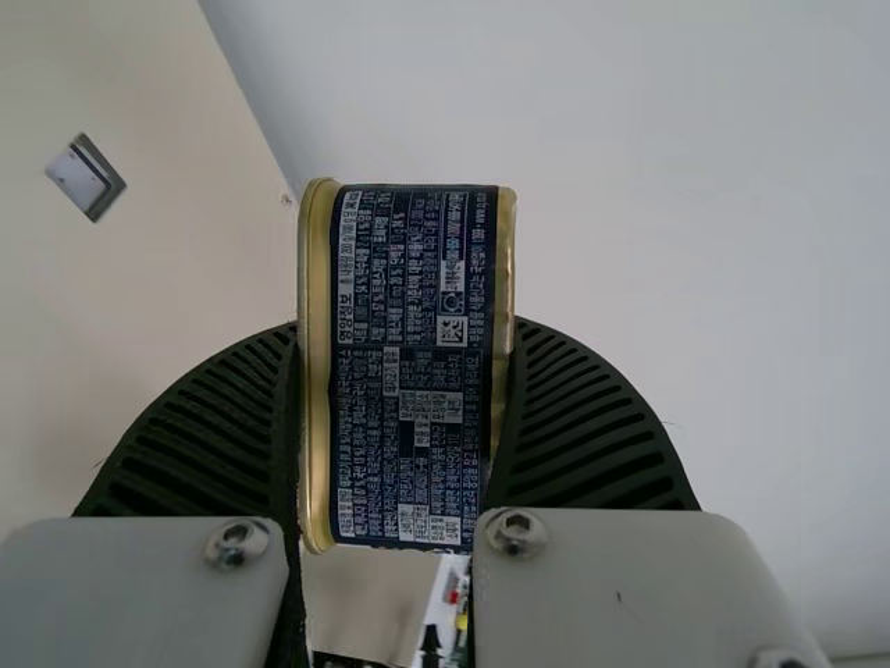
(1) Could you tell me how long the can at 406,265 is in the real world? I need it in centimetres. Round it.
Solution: Maybe 8 cm.
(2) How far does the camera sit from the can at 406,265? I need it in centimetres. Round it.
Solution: Estimated at 11 cm.
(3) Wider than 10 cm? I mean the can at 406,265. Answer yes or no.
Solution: no
